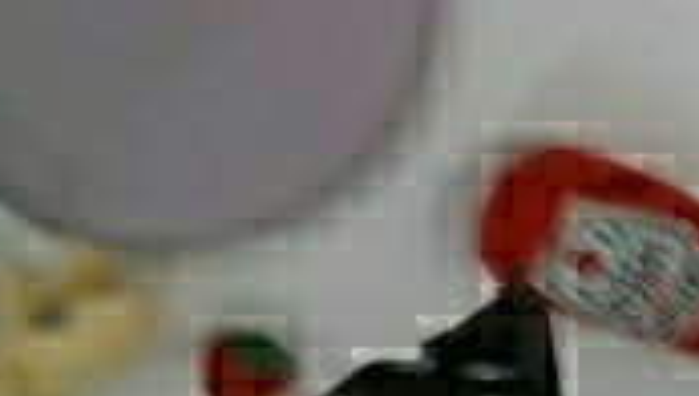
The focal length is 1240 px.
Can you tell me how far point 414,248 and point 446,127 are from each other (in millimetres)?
57

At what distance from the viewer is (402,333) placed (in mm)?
569

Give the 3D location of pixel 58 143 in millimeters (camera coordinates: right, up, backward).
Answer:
(-124, 24, -551)

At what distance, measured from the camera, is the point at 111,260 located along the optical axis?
56.6cm

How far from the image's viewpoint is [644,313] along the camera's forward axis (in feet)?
1.776

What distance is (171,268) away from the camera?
0.569m

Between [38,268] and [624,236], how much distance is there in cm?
25.6

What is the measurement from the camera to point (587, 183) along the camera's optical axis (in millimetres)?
545

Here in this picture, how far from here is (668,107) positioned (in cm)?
54.5

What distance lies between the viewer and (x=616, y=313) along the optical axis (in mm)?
543

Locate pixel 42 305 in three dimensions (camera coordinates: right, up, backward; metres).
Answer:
(-0.133, -0.046, -0.567)

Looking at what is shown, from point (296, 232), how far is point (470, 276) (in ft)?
0.265

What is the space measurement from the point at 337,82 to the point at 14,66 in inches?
5.32

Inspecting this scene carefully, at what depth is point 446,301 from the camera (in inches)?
22.33

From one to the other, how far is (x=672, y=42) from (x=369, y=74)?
0.136 m

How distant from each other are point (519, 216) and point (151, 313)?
16.9 cm

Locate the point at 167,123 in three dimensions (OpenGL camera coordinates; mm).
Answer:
(-79, 33, -554)

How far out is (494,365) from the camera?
13.4 centimetres
